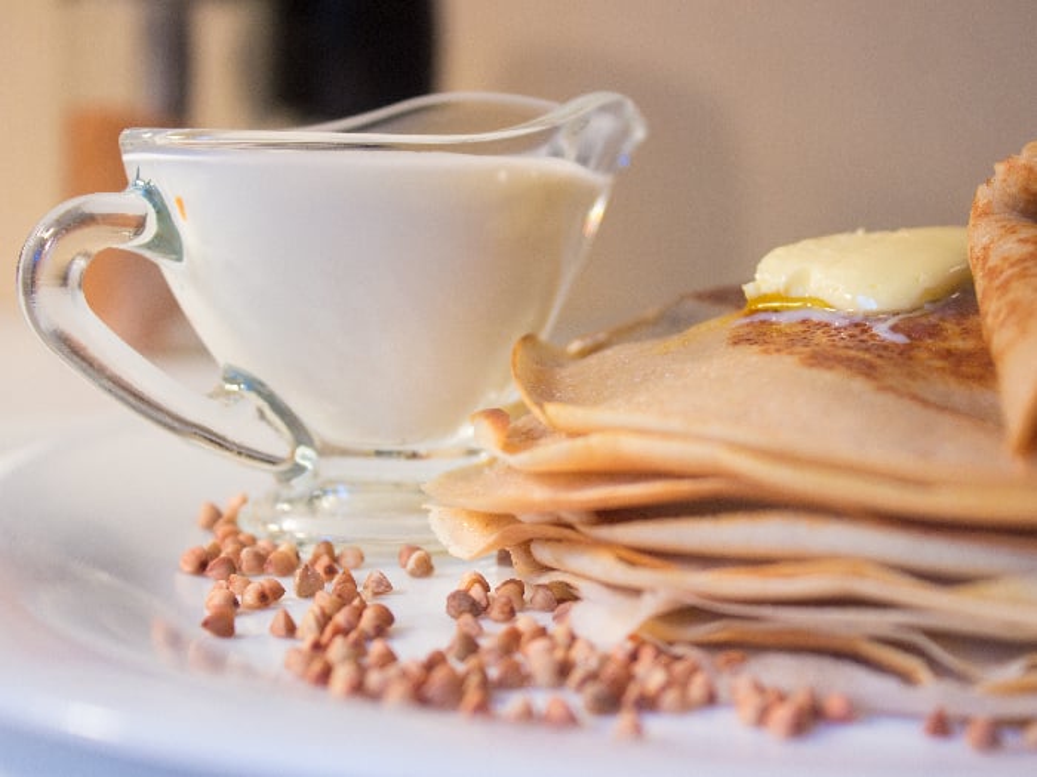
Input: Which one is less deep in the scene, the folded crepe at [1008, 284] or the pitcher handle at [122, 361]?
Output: The folded crepe.
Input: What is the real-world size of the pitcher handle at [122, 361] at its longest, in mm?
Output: 66 millimetres.
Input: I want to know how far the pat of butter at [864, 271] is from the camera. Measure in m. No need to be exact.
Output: 0.32 metres.
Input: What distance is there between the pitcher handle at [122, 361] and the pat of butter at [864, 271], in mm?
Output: 140 millimetres.
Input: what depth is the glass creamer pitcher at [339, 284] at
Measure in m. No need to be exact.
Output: 0.35 metres.
